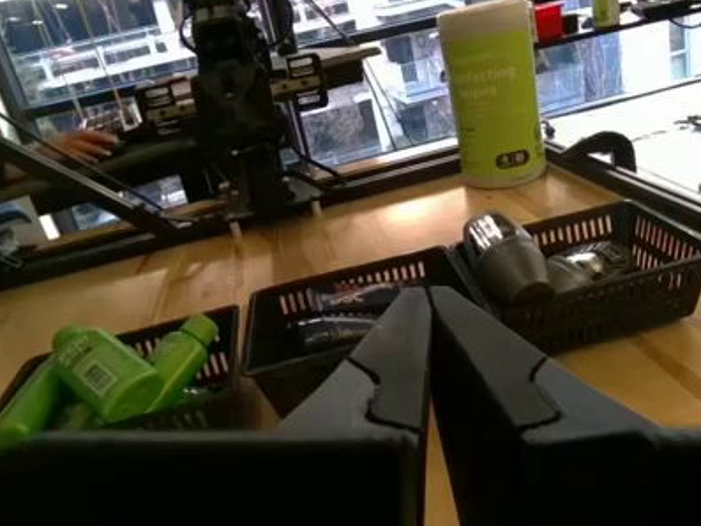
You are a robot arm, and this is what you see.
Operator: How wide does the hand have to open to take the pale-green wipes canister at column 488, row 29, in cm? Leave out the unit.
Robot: 9.6
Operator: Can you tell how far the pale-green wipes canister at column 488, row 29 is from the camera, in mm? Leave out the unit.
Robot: 622
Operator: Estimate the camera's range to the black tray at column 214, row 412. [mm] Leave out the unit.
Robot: 327
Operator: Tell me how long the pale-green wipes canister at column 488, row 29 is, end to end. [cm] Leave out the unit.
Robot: 20.9
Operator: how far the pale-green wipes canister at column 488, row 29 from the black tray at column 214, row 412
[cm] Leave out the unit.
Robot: 47.8
